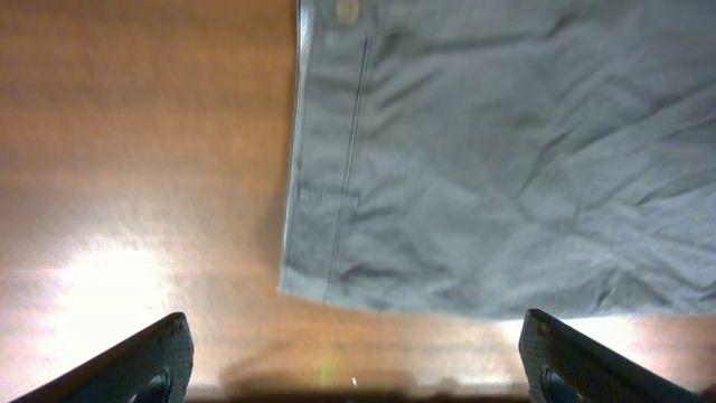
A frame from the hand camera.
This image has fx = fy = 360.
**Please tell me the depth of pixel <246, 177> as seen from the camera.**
That's 26.9 cm.

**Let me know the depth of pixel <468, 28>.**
I'd say 24.2 cm.

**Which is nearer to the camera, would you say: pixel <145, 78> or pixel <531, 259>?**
Pixel <145, 78> is nearer the lens.

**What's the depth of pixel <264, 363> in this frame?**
Estimated at 32.6 cm.

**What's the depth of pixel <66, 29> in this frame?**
Maybe 23.2 cm.

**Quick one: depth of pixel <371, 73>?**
It's about 24.9 cm away.

